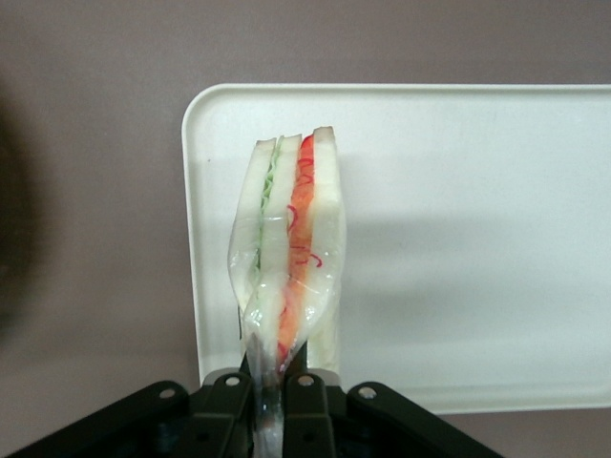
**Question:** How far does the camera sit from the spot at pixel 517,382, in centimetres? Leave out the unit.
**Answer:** 32.4

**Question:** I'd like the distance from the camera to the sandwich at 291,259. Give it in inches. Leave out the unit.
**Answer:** 6.1

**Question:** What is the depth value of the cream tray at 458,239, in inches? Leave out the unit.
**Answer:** 11.7

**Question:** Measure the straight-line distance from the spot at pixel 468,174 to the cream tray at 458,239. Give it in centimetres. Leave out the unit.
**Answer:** 5.2

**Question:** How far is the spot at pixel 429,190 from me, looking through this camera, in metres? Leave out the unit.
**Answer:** 0.288

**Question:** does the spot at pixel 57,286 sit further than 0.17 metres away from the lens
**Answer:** Yes.

